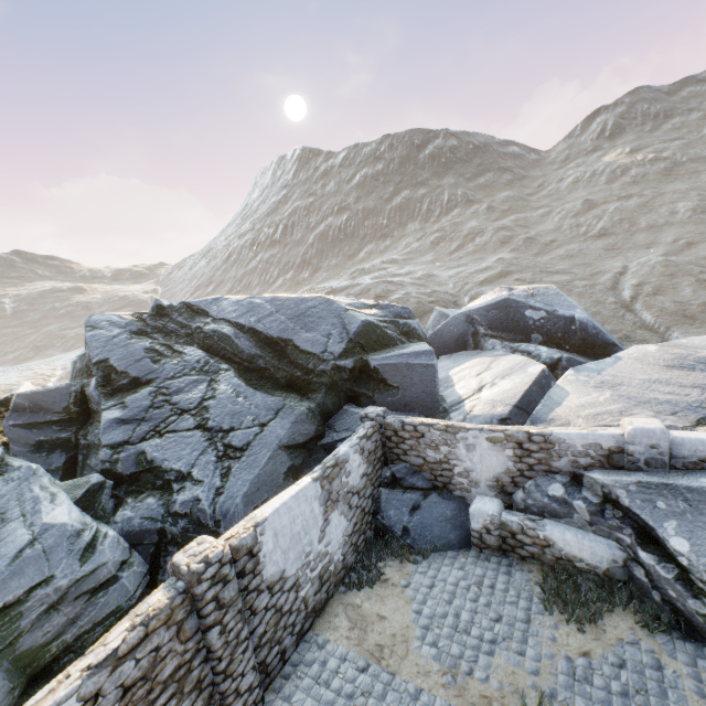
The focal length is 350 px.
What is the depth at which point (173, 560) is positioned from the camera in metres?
5.44

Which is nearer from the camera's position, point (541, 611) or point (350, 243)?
point (541, 611)

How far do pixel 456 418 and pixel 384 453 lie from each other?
2875mm

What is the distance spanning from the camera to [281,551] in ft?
22.4

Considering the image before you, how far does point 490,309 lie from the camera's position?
17.4 m

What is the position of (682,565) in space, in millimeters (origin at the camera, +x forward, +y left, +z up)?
(6410, -5979, -3856)

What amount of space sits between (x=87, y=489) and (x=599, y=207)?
65976mm

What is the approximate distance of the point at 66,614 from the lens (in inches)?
281

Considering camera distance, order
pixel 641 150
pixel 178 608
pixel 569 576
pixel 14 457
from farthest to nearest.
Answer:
pixel 641 150 → pixel 14 457 → pixel 569 576 → pixel 178 608

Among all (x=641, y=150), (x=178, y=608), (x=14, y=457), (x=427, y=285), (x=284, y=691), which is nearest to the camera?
(x=178, y=608)

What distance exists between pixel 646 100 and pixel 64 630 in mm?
116511

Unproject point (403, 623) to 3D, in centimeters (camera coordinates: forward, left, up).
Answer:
(734, -104, -563)

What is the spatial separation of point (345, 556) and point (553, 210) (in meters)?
67.2

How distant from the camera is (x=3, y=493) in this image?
8516 millimetres

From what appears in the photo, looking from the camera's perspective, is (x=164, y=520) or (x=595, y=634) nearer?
(x=595, y=634)

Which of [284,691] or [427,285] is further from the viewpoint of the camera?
[427,285]

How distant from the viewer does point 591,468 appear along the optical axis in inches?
318

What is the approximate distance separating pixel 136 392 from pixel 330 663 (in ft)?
32.1

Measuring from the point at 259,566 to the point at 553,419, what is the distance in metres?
8.77

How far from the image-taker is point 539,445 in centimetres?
848

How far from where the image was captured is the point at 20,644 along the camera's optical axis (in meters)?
6.50

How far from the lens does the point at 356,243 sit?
76.9 meters

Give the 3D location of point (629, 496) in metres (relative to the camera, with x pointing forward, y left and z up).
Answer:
(7.16, -5.60, -2.92)
